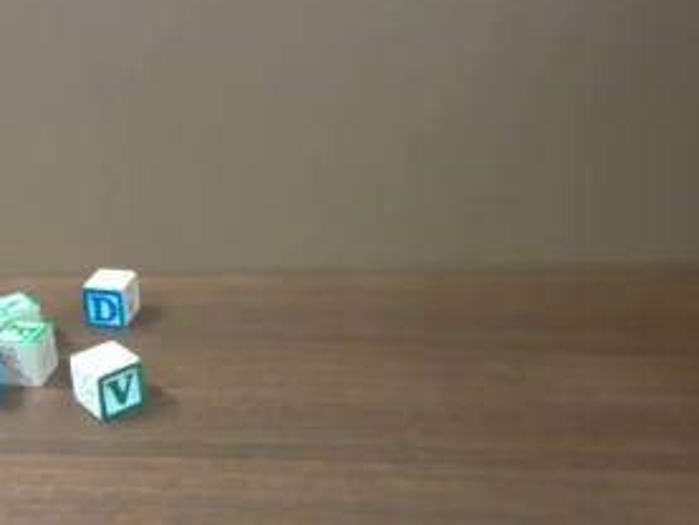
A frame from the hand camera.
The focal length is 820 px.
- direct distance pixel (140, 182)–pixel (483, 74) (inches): 10
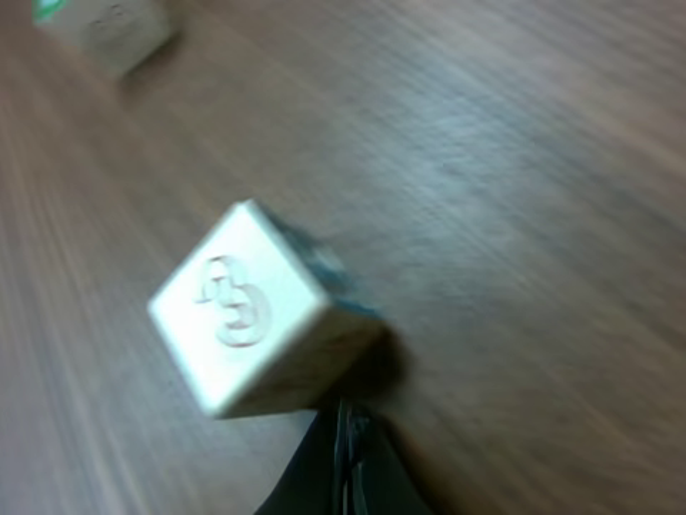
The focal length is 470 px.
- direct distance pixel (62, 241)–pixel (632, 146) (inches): 7
